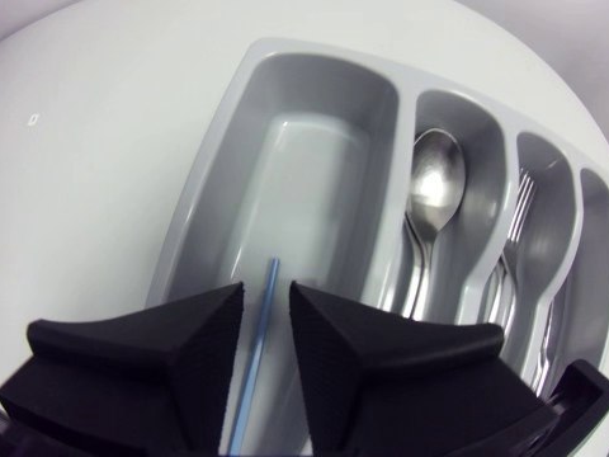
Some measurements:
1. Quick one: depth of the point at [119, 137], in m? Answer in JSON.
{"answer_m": 0.185}
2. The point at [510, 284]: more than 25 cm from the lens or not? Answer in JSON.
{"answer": false}
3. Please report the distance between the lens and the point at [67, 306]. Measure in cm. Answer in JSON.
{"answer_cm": 15.3}
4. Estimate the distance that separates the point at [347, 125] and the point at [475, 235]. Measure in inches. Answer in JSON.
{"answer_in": 4.1}
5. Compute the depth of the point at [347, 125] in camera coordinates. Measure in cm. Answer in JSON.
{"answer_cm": 17.9}
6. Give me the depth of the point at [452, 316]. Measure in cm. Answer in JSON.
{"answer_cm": 13.8}
